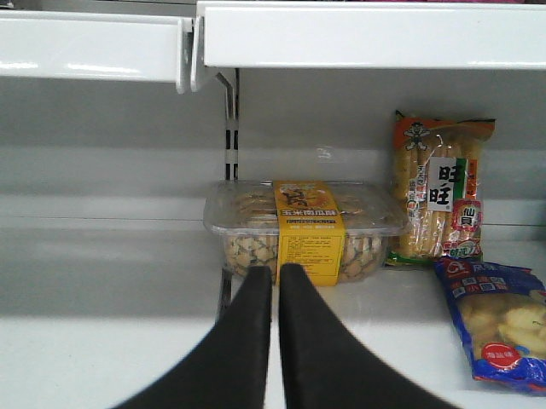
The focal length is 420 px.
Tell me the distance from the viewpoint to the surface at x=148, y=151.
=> Approx. 23 inches.
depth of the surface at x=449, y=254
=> Approx. 22 inches.
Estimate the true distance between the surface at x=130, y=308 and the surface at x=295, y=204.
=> Approx. 9 inches.
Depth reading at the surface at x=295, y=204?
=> Approx. 20 inches.
